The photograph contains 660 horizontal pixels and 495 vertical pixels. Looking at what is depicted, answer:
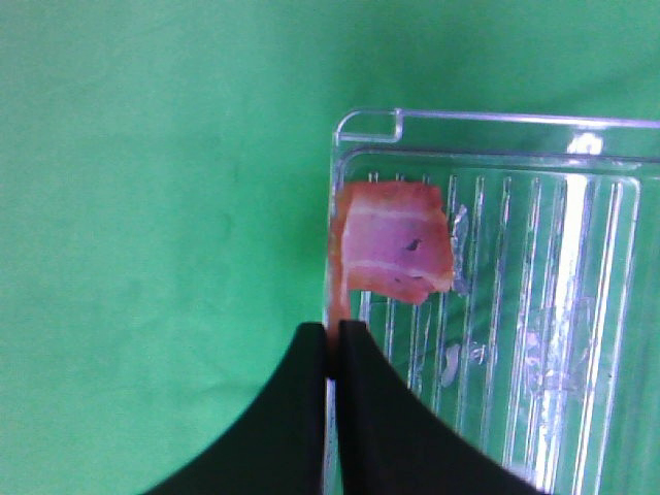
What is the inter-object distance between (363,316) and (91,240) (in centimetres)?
11.7

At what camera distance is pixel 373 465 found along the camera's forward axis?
0.214ft

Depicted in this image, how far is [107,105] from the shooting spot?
203mm

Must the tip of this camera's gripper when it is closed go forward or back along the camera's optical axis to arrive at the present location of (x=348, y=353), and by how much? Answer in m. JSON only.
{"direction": "back", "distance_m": 0.021}

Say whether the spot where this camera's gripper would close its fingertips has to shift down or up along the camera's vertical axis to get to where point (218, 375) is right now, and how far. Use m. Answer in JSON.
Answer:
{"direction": "down", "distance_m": 0.033}

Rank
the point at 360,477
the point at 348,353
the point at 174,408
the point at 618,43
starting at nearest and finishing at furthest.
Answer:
the point at 360,477, the point at 348,353, the point at 618,43, the point at 174,408

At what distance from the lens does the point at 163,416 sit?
0.731 feet

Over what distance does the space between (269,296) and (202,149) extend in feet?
0.219

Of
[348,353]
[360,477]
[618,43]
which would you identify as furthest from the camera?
[618,43]

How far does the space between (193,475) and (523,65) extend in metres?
0.191

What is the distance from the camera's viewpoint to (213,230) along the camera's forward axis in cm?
21.1

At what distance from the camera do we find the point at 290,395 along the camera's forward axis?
0.085m

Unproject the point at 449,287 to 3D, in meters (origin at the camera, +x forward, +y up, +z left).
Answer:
(0.211, -0.026, -0.050)

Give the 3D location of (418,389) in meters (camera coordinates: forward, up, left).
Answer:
(0.221, -0.071, -0.039)

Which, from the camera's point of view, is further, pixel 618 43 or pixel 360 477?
pixel 618 43

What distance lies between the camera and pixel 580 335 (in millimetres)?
217

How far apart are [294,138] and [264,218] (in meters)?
0.035

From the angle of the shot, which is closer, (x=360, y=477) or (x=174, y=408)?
(x=360, y=477)

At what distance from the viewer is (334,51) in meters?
0.200

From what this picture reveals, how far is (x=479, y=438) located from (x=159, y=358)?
14.3 centimetres

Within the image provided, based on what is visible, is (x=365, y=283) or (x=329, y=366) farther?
(x=365, y=283)

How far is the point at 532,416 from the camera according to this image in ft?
0.730

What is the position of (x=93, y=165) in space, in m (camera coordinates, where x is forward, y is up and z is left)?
(0.206, 0.024, 0.095)

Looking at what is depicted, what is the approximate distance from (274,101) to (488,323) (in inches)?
5.04

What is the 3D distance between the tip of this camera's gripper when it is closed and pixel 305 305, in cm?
9.5

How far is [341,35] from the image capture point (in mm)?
199

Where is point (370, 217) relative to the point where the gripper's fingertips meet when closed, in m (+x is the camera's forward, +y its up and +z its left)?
(0.081, 0.035, -0.017)
